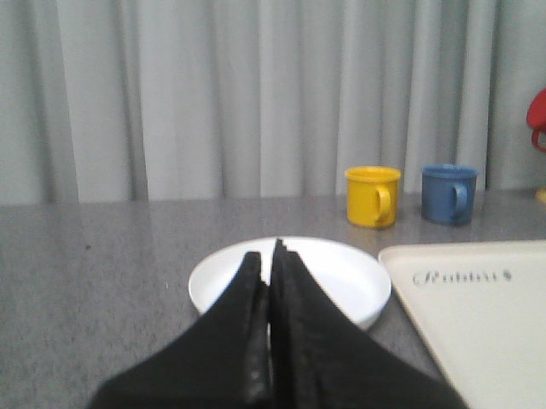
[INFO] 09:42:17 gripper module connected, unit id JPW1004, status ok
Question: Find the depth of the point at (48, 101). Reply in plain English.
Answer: That's 713 mm.

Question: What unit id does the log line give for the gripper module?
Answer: The log line gives the unit id as JPW1004.

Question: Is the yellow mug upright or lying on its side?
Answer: The yellow mug is standing upright.

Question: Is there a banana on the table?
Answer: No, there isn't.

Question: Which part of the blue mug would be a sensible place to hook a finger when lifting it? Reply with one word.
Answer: Handle

